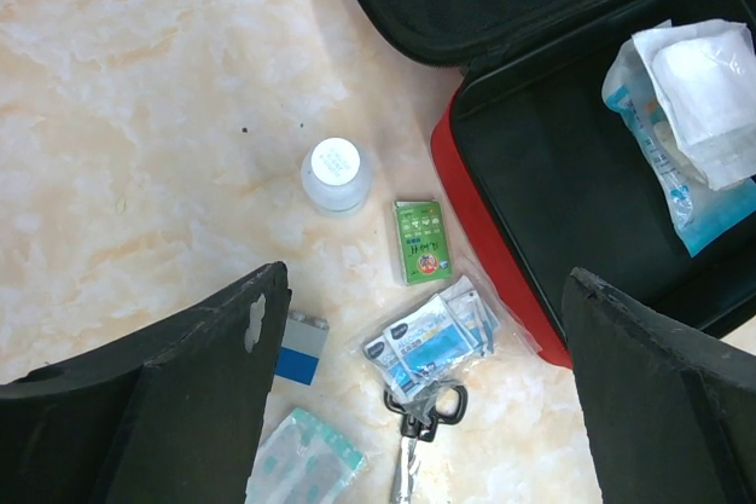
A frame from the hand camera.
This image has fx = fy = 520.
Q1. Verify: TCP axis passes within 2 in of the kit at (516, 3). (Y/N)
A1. N.

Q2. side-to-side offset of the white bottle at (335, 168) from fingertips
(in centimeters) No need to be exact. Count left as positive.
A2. +5

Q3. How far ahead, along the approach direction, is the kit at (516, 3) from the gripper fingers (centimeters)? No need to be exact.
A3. 25

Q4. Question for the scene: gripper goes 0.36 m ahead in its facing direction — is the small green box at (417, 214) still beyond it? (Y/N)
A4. N.

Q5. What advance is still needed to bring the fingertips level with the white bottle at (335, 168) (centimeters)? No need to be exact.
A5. 14

